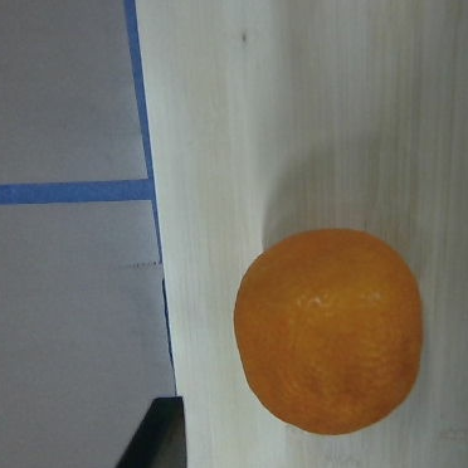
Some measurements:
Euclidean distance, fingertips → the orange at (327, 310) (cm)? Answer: 4.0 cm.
